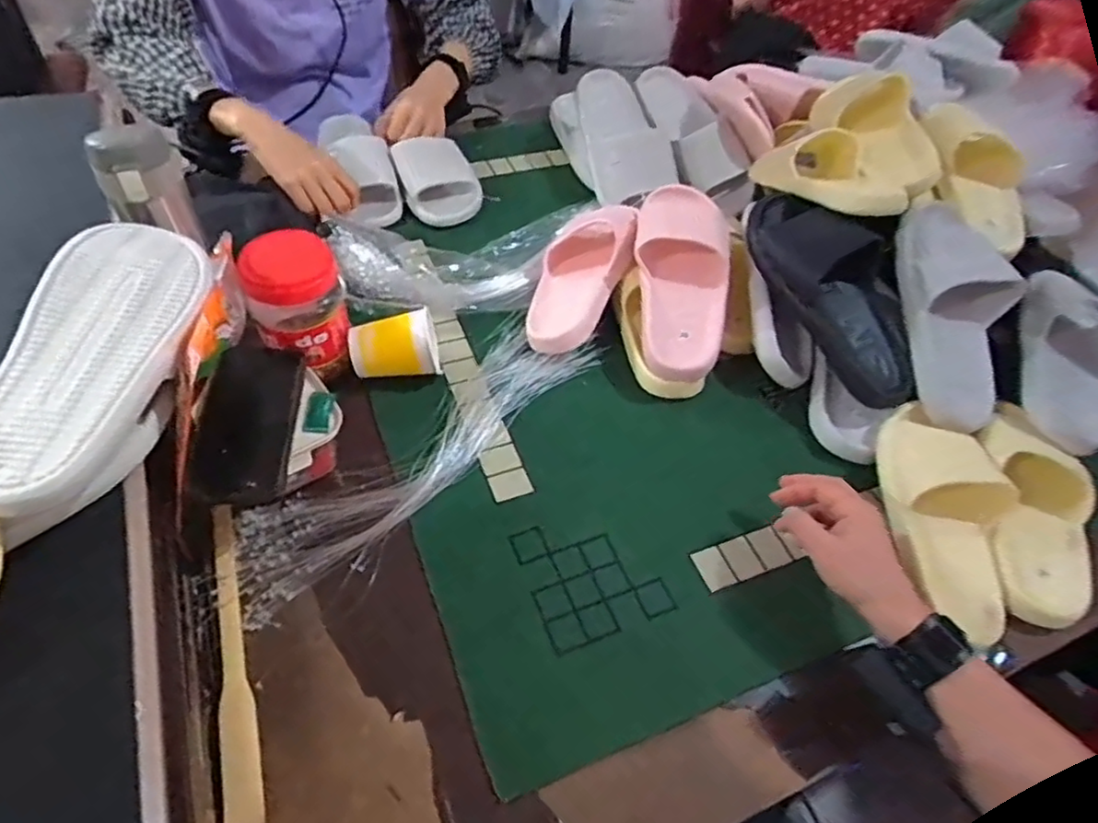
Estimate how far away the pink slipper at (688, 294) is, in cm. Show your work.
Edge pixels: (683, 185), (678, 381)
Real size across the view ≈ 22.4 cm
Size in pixels = sqrt((683 - 678)^2 + (381 - 185)^2) = 196 px
Focal length ≈ 640 px
Distance from the camera = focal length * real size / size in pixels = 640 * 22.4 / 196 = 73.1 cm
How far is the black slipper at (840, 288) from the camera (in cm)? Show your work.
Edge pixels: (763, 196), (915, 397)
Real size across the view ≈ 27.9 cm
Size in pixels = sqrt((915 - 763)^2 + (397 - 196)^2) = 252 px
Distance from the camera = focal length * real size / size in pixels = 640 * 27.9 / 252 = 70.9 cm
